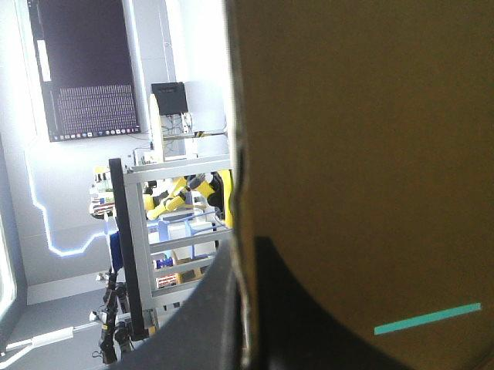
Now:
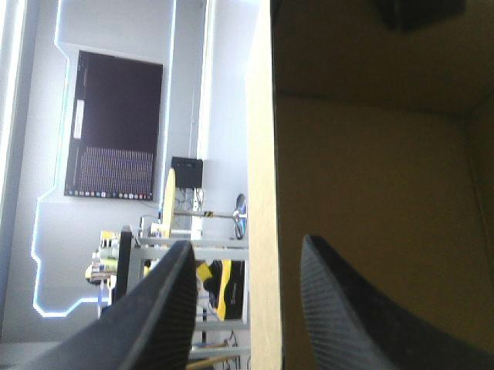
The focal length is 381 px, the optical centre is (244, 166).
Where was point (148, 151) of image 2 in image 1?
[125, 83]
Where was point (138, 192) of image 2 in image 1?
[124, 126]
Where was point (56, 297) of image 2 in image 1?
[69, 237]
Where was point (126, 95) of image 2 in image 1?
[88, 24]
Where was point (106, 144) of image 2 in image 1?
[80, 83]
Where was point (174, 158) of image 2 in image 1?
[153, 85]
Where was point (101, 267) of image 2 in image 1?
[101, 200]
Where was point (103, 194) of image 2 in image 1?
[89, 134]
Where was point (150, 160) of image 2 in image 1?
[129, 92]
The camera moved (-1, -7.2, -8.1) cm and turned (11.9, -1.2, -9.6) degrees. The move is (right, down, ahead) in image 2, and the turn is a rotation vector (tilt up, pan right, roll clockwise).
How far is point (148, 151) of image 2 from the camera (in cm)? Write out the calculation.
In image 1: (125, 83)
Lens distortion: small
With the camera's turn undone = (125, 83) rotated by (-11.9, 1.2, 9.6) degrees = (145, 146)
Disparity in y = 146 - 151 = -5 px, too small to triangulate
Estimated depth ~ 556.7 cm
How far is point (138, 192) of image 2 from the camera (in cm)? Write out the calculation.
In image 1: (124, 126)
Lens distortion: small
With the camera's turn undone = (124, 126) rotated by (-11.9, 1.2, 9.6) degrees = (135, 186)
Disparity in y = 186 - 192 = -6 px, too small to triangulate
Estimated depth ~ 548.1 cm
